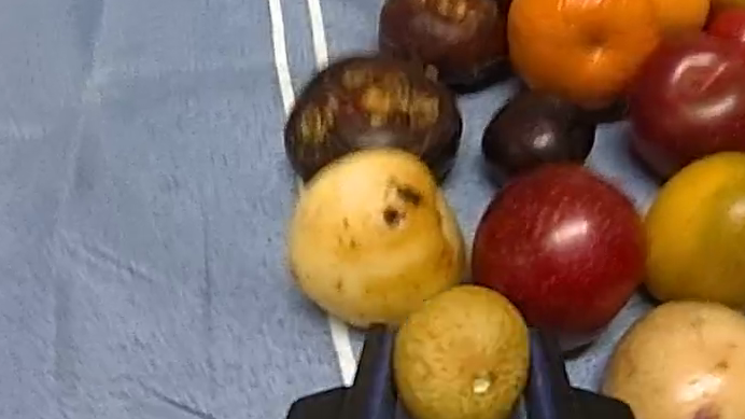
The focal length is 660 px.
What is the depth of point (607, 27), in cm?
18.0
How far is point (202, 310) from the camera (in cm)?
14.4
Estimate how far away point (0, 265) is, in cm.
14.3
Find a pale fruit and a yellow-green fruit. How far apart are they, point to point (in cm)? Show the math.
Pale fruit: at (700, 376), depth: about 11.8 cm
Yellow-green fruit: at (460, 352), depth: about 11.0 cm
Gap across the image: about 4.7 cm
Depth gap = 11.8 - 11.0 = 0.8 cm
Total distance = sqrt(gap across the image^2 + depth gap^2) = sqrt(4.7^2 + 0.8^2) = 4.8 cm
